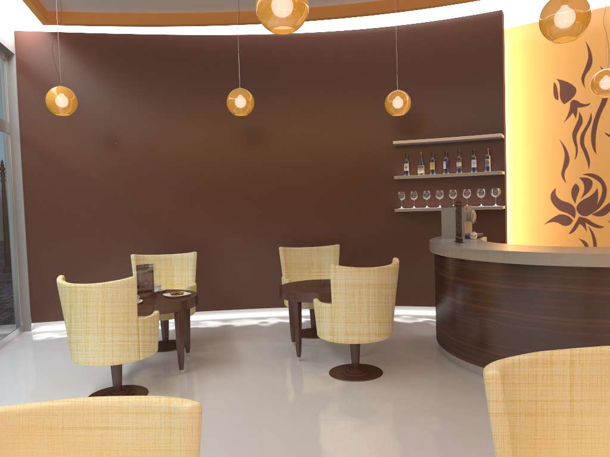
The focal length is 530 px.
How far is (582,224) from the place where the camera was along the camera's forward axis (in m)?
6.75

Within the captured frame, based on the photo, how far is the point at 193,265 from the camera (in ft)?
19.6

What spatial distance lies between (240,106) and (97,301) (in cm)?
262

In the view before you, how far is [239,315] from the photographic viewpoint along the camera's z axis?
7.32 m

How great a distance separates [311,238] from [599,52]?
4.29 metres

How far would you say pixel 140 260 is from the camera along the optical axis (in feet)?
19.6

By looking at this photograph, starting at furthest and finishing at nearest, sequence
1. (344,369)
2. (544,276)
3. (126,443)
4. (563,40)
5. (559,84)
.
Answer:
1. (559,84)
2. (344,369)
3. (544,276)
4. (563,40)
5. (126,443)

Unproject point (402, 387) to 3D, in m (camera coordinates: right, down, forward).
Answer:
(0.79, 1.30, 4.31)

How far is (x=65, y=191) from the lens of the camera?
6.80 m

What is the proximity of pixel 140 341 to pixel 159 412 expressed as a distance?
280cm

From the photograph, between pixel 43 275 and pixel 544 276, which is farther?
pixel 43 275

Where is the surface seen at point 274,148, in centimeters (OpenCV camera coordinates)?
(-41, -108, 714)

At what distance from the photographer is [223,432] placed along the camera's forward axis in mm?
3557

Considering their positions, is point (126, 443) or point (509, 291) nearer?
point (126, 443)

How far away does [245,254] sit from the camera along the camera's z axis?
7.19 meters

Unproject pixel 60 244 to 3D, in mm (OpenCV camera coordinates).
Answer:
(-3156, 211, 6818)

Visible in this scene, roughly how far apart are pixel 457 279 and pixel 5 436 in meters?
3.92

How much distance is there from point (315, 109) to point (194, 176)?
6.08 feet

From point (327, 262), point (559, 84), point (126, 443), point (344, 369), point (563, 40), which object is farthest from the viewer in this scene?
point (559, 84)

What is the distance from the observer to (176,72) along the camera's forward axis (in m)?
6.98

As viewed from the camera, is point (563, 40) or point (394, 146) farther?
point (394, 146)

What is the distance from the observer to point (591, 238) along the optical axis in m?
6.70

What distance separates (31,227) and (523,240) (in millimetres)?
6485
